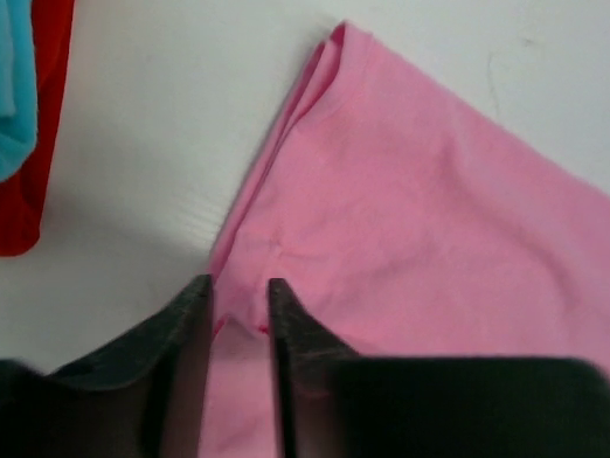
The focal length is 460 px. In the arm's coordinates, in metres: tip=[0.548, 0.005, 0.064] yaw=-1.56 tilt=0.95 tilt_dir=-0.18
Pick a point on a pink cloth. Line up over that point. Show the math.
Pink cloth: pixel (427, 236)
Going straight down, the gripper lands at: (218, 280)
Offset right in the image ~ 0.098 m
Offset up in the image ~ 0.019 m
Image right, in the arm's axes = (cos(yaw), sin(yaw)) = (cos(-1.56), sin(-1.56)) = (0.011, -1.000)
Image up, in the arm's axes = (-sin(yaw), cos(yaw)) = (1.000, 0.011)
Move = offset right * image right + offset up * image up = 0.098 * (0.011, -1.000) + 0.019 * (1.000, 0.011) = (0.020, -0.098) m
New position = tip + move = (0.548, 0.005) + (0.020, -0.098) = (0.568, -0.093) m
Distance to move = sqrt(0.020**2 + (-0.098)**2) = 0.100 m
Lined up before the move (within 0.02 m)? 0.100 >= 0.02, so no
